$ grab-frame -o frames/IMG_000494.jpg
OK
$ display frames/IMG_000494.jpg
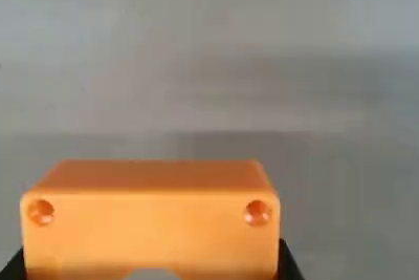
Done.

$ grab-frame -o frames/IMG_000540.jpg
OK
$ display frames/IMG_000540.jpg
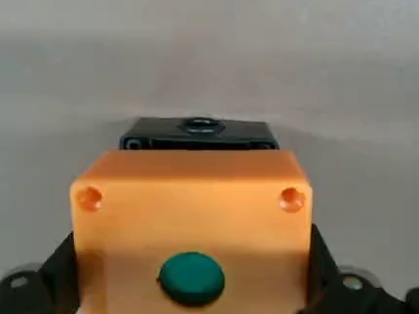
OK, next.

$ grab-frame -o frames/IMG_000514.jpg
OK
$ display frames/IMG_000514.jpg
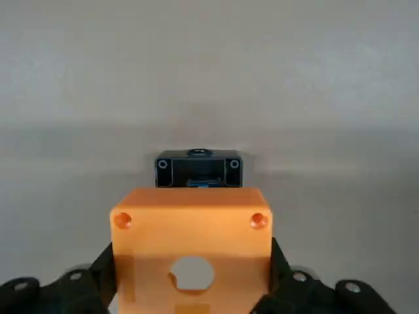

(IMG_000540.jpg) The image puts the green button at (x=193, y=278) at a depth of 12.0 cm.
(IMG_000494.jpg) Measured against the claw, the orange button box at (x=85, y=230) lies left.
